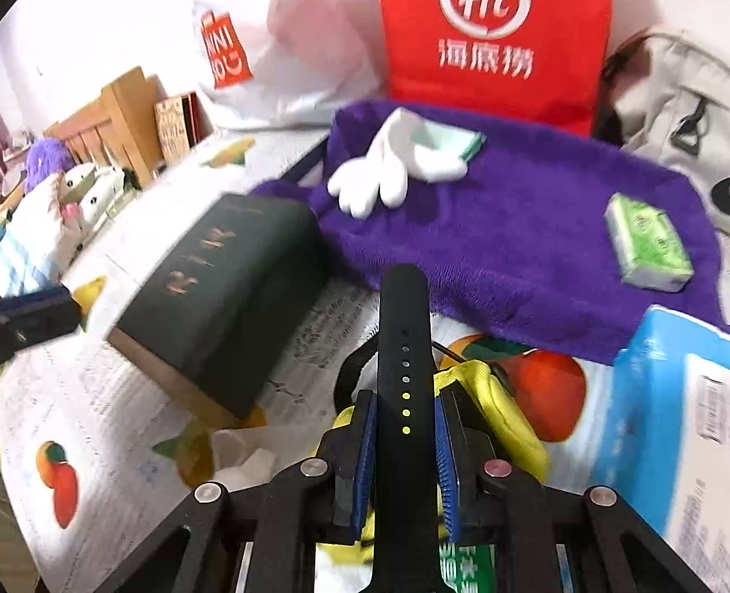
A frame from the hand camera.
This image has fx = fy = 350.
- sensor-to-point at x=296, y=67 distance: 12.2 inches.
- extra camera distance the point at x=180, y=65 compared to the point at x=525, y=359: 16.4 inches.
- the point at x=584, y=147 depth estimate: 9.9 inches.
